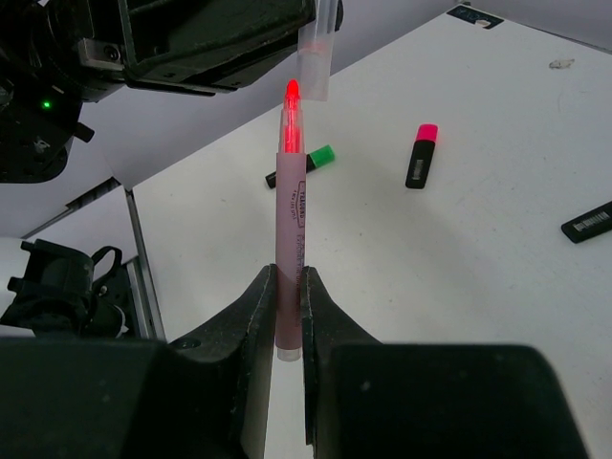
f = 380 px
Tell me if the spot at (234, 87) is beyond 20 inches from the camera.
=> no
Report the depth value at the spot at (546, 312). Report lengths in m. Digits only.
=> 0.340
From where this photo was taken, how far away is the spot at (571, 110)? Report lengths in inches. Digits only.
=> 18.6
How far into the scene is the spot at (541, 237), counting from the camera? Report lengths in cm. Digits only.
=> 38.4
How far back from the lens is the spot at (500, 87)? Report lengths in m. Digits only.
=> 0.533
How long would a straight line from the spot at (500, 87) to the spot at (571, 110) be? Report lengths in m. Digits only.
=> 0.100
